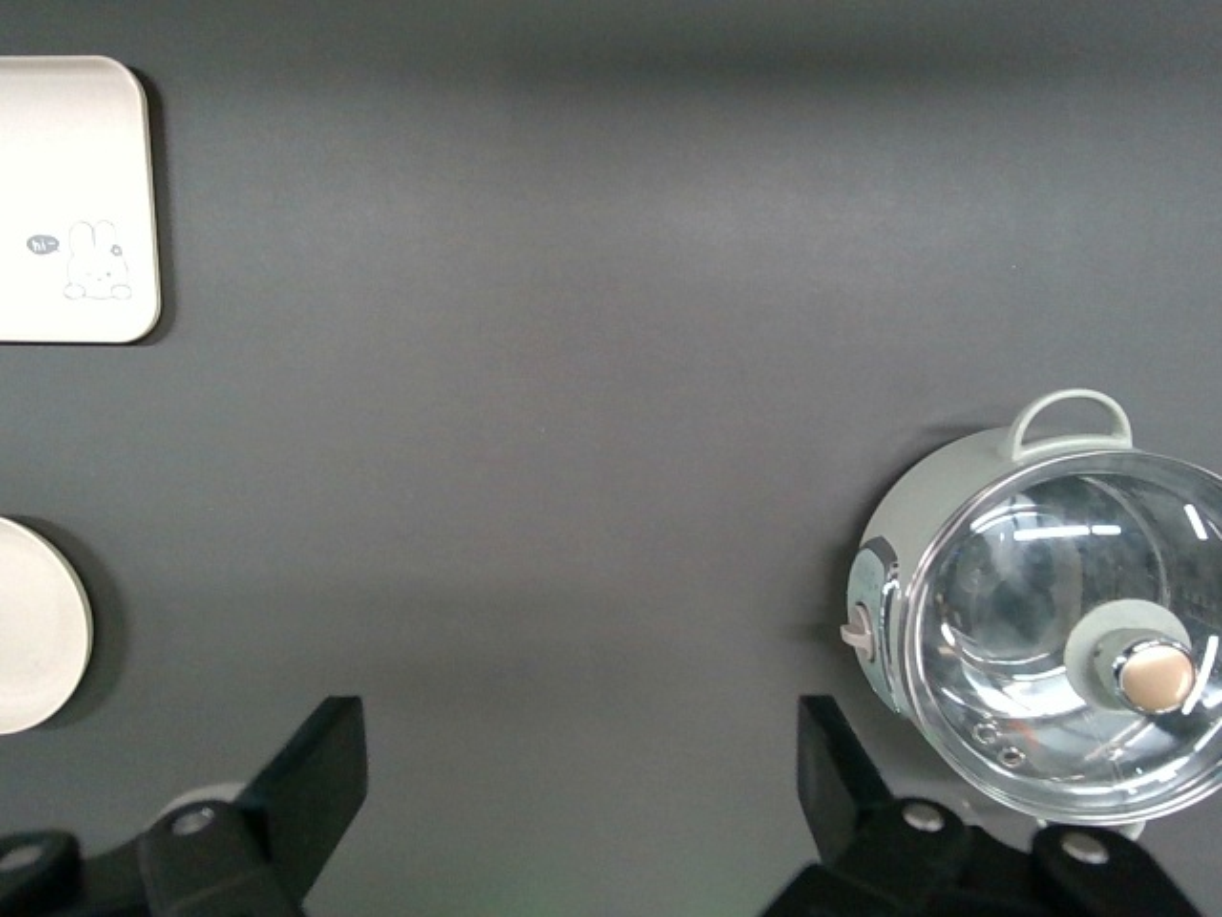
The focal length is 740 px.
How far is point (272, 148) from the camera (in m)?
0.586
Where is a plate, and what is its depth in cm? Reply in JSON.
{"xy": [29, 627], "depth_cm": 64.7}
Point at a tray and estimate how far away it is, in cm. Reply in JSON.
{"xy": [67, 201], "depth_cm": 60.0}
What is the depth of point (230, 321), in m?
0.605
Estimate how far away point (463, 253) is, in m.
0.586
